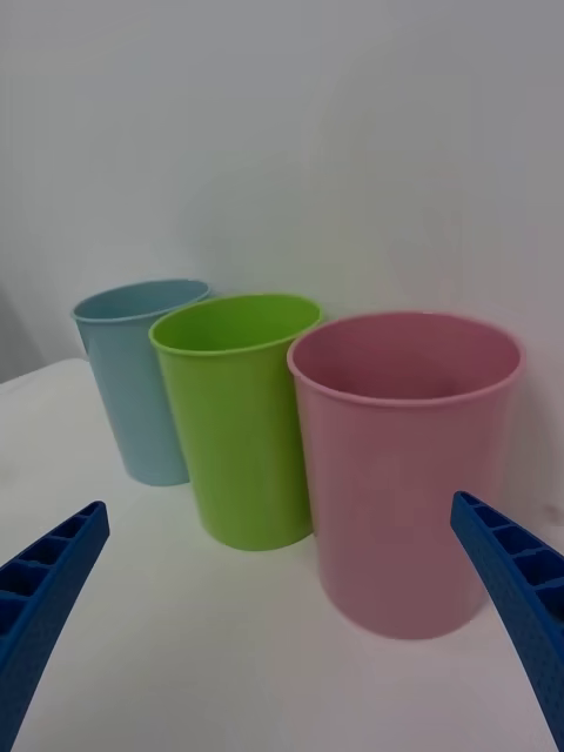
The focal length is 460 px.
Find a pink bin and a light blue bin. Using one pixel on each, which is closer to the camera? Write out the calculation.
Pink bin: at (388, 427), depth ≈ 27.8 cm
Light blue bin: at (114, 335), depth ≈ 48.7 cm
Compare the depths: 27.8 < 48.7
Closer to the camera: pink bin
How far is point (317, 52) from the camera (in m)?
0.384
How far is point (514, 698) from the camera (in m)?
0.321
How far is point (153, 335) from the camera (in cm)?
42.2
